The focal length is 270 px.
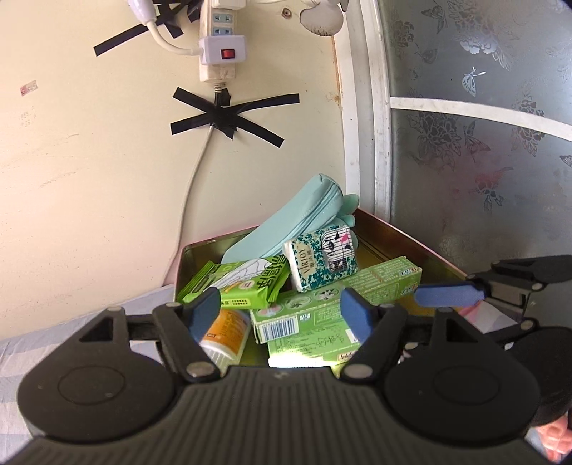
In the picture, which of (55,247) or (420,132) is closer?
(55,247)

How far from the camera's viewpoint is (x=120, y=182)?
339 mm

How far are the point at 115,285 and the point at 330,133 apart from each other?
48.2 cm

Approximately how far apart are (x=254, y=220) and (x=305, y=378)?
0.43m

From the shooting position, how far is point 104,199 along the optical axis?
0.33 meters

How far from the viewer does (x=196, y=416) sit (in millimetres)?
43

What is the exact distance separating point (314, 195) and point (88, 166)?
0.32 meters

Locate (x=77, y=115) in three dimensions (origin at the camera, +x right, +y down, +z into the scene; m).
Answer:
(-0.286, -0.167, 0.268)

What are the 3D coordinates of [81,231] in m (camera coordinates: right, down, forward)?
(-0.302, -0.004, 0.327)

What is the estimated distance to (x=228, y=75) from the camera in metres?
0.34

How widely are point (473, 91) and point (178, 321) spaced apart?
0.46m

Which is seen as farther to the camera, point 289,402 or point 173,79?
point 173,79

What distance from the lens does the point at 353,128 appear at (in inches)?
19.00

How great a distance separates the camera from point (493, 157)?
299 millimetres

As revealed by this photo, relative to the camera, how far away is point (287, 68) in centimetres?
40.4

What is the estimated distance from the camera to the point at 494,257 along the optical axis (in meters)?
0.35

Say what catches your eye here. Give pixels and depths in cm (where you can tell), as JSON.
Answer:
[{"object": "tissue pack", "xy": [321, 261], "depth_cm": 26.6}, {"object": "green packet", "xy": [243, 282], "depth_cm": 26.3}, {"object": "pale blue pencil case", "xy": [286, 221], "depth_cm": 32.3}, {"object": "striped bed sheet", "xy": [53, 332]}, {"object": "pink tin", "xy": [411, 239], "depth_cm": 31.4}, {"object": "orange-labelled bottle", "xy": [225, 332], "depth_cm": 24.2}]

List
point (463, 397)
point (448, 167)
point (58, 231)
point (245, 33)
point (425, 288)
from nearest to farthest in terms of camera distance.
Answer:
1. point (463, 397)
2. point (425, 288)
3. point (58, 231)
4. point (245, 33)
5. point (448, 167)
